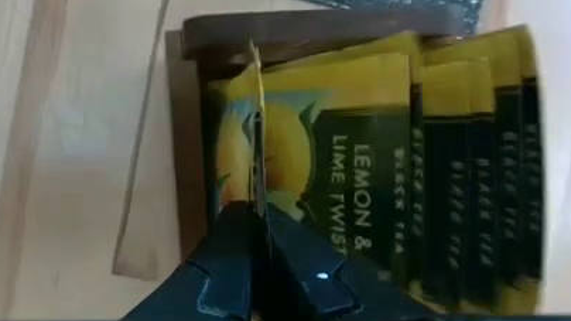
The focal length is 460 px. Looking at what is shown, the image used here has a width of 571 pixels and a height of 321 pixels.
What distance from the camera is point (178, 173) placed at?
0.16 meters

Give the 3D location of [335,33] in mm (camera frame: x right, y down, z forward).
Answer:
(12, -31, 114)

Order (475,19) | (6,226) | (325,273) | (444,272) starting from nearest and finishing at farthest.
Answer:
(325,273) < (444,272) < (6,226) < (475,19)

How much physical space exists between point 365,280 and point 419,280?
1.84 inches

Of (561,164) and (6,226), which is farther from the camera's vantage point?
(561,164)

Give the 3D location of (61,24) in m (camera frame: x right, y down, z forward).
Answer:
(-0.079, -0.048, 0.152)

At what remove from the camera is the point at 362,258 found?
0.384 feet

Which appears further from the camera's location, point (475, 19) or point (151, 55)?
point (475, 19)

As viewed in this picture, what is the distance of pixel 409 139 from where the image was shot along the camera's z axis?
0.11 meters

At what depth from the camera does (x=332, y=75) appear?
116mm

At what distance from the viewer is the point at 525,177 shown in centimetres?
10.6

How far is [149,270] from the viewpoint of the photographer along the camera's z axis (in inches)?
6.55

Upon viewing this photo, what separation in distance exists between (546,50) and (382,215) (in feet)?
0.44

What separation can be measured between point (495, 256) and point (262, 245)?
53 mm

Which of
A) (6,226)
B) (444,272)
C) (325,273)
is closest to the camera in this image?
(325,273)

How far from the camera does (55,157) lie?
0.15 m

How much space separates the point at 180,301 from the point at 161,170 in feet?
0.36

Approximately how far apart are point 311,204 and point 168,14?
91 mm

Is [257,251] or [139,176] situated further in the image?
[139,176]

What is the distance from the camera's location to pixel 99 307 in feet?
0.53

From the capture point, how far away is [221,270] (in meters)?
0.07

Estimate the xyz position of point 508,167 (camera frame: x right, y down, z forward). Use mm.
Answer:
(47, 1, 107)

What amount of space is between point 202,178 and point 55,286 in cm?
6.7
